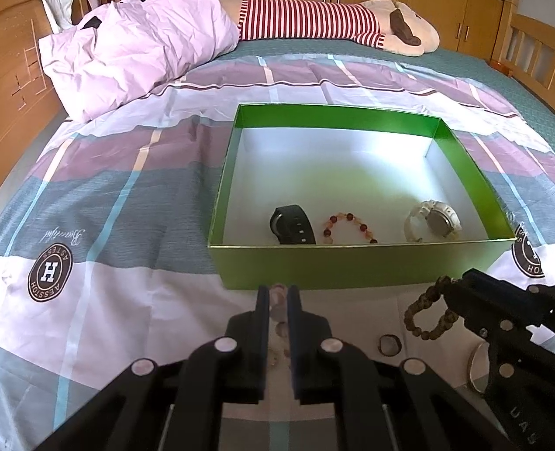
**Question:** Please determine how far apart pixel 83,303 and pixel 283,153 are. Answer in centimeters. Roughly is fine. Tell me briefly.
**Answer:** Around 30 cm, point to point.

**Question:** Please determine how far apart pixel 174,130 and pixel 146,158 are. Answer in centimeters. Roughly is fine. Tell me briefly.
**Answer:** Around 7 cm, point to point.

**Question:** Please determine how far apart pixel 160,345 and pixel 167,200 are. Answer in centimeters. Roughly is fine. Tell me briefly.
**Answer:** Around 17 cm, point to point.

